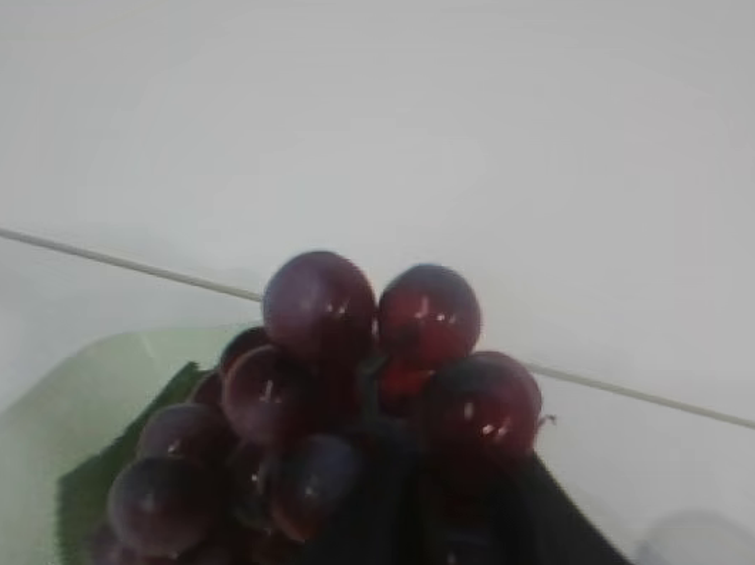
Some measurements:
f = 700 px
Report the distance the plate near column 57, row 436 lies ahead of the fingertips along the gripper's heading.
About 9.7 centimeters, forward only.
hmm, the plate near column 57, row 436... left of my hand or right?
left
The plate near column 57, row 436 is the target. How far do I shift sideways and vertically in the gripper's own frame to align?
Go 12.7 centimeters left and 4.7 centimeters down.
